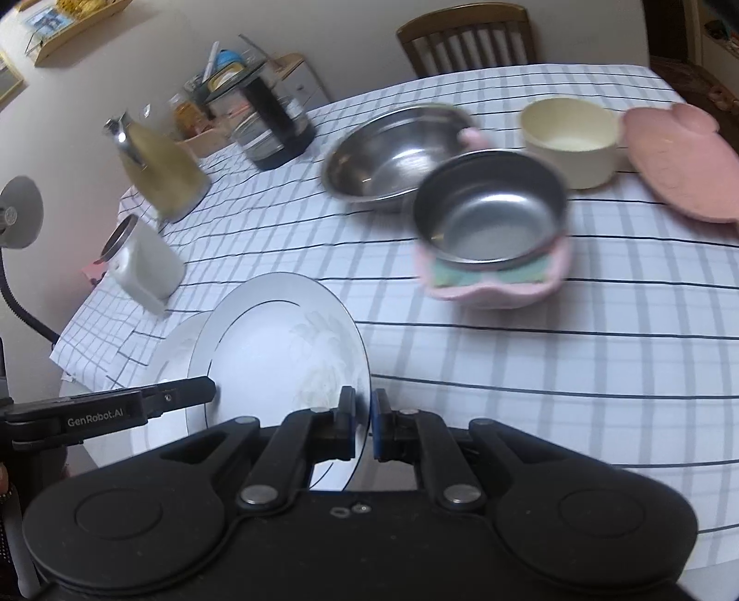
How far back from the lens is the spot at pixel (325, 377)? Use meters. 0.178 m
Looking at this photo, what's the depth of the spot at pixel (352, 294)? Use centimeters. 32.9 cm
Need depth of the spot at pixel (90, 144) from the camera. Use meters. 0.702 m
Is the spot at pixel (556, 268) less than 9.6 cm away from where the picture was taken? no
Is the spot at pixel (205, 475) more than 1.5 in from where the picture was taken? yes
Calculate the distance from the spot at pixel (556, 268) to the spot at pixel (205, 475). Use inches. 7.9 in
